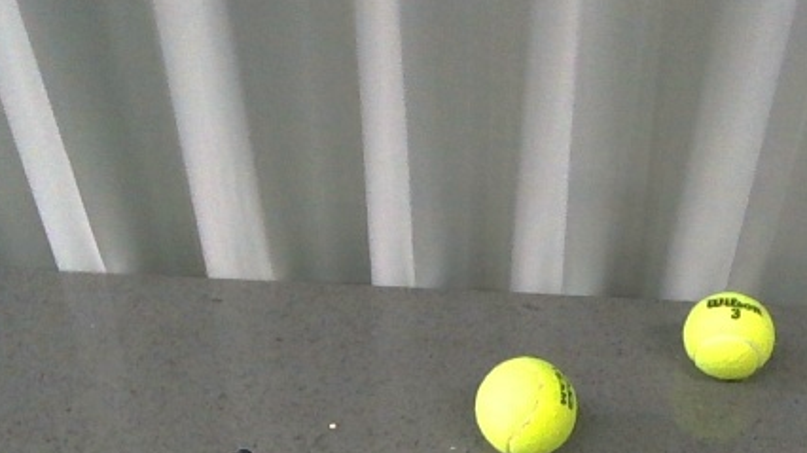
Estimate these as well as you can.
width of the plain-faced ball at (529, 406) in scene (inches) ... 3
farthest of the white curtain at (457, 50) and the plain-faced ball at (529, 406) ... white curtain
the grey speckled worktop at (116, 374) depth value (inches) ... 22
